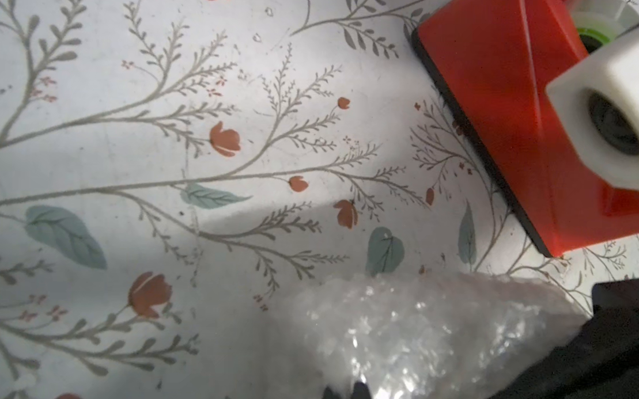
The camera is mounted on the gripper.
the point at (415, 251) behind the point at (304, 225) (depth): 0.027 m
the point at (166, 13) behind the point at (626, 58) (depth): 0.061 m
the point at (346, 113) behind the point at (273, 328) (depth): 0.039 m
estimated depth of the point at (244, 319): 0.132 m
